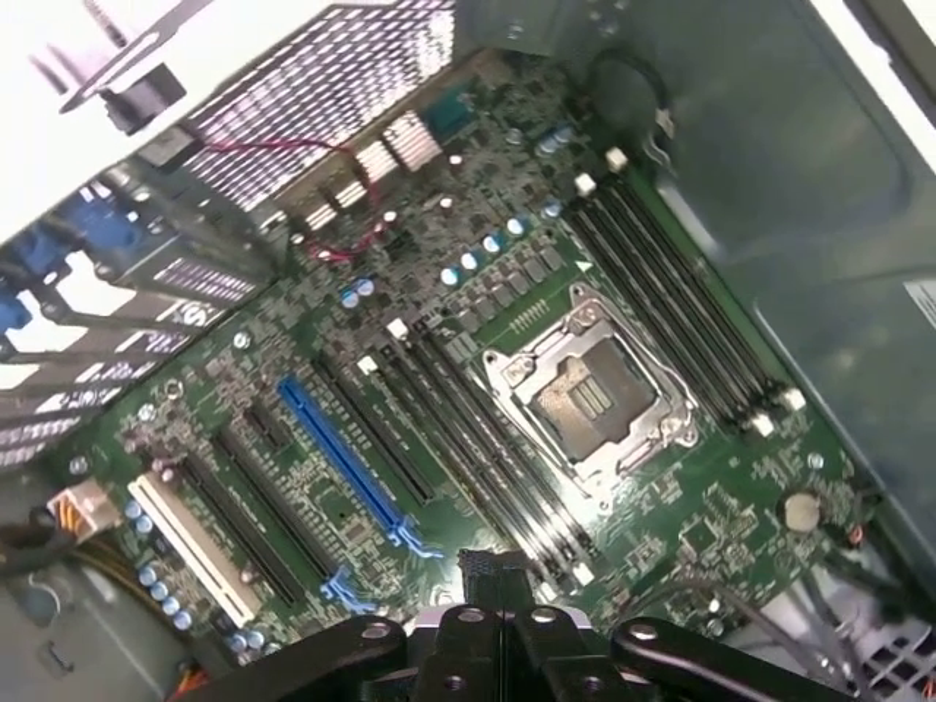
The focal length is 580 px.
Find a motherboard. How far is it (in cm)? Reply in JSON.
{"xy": [531, 376], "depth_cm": 28.6}
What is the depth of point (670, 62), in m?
0.225
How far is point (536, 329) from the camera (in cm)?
29.3
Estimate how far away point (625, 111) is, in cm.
27.3
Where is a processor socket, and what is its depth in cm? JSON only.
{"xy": [587, 391], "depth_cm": 29.3}
